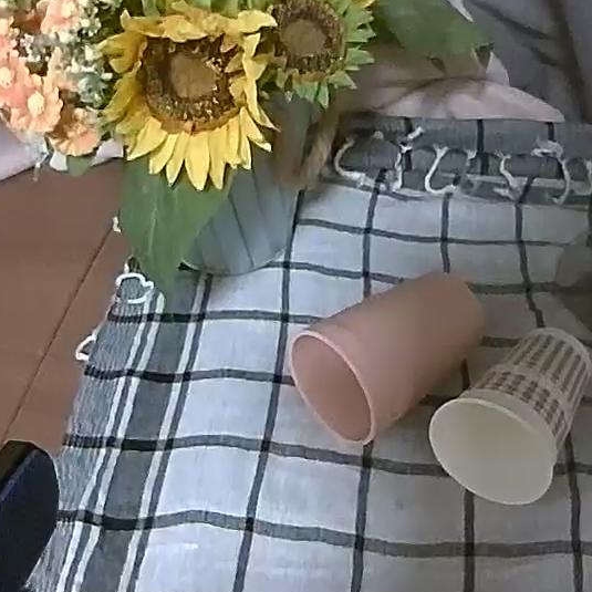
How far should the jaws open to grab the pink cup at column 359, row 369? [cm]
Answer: 6.4 centimeters
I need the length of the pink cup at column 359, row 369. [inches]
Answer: 4.8 inches
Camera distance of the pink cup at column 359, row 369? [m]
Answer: 0.352 meters
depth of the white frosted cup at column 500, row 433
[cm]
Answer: 33.5 centimeters
